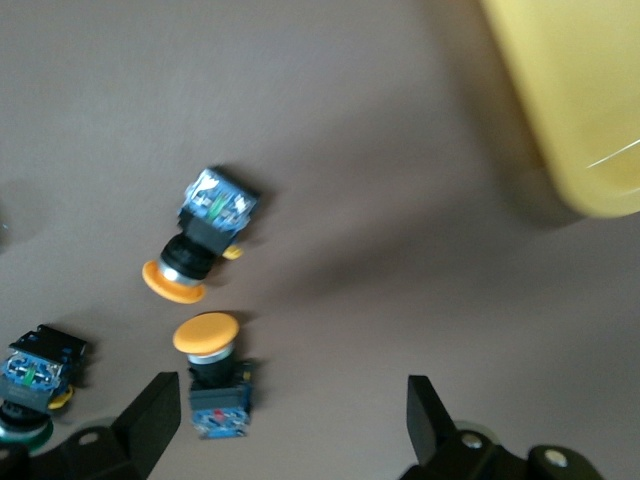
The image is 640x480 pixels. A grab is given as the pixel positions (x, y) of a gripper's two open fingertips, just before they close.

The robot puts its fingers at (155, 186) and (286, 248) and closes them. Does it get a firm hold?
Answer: Yes

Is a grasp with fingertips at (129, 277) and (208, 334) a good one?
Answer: No

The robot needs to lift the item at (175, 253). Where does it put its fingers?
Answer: [[169, 206], [257, 260]]

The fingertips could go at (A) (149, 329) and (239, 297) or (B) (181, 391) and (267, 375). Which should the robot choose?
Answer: B

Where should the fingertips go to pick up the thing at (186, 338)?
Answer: [[180, 374], [261, 366]]

